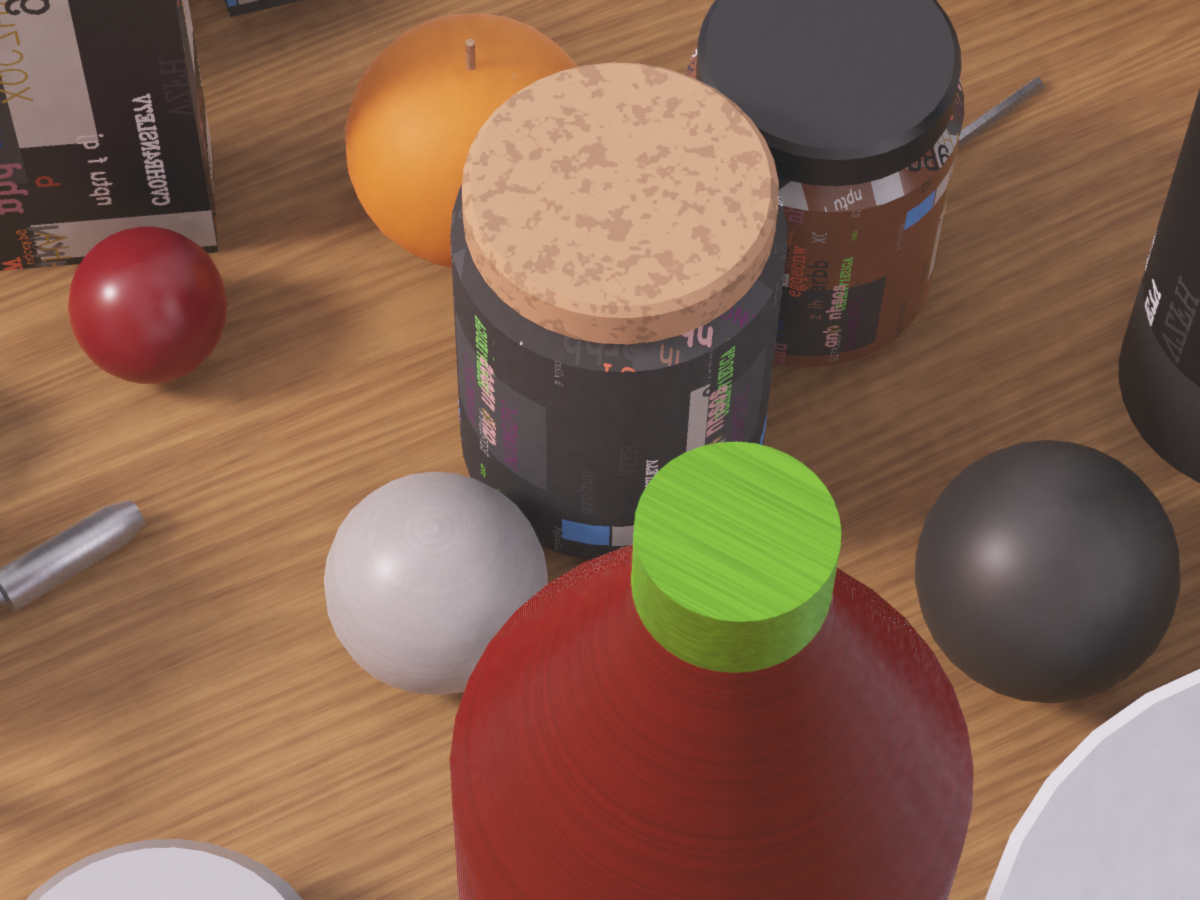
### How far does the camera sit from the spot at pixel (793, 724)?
The depth of the spot at pixel (793, 724) is 43.5 cm.

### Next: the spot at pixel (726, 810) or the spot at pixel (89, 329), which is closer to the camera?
In the comparison between the spot at pixel (726, 810) and the spot at pixel (89, 329), the closer to the camera is the spot at pixel (726, 810).

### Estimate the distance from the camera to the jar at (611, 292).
The jar at (611, 292) sits 67.2 cm from the camera.

